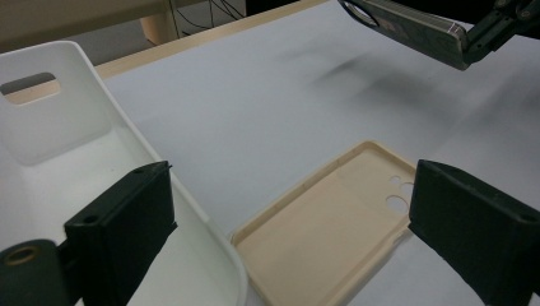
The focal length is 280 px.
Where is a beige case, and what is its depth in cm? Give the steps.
Pixel: (316, 245)
Endpoints: (300, 183), (370, 274)
Span in pixels = sqrt((370 - 300)^2 + (274 - 183)^2) = 115 px
Physical span ≈ 8.6 cm
Depth = focal length * physical span / span in pixels = 280 * 8.6 / 115 = 20.9 cm
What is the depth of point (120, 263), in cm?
6.6
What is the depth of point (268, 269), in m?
0.19
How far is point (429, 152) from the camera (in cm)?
27.2
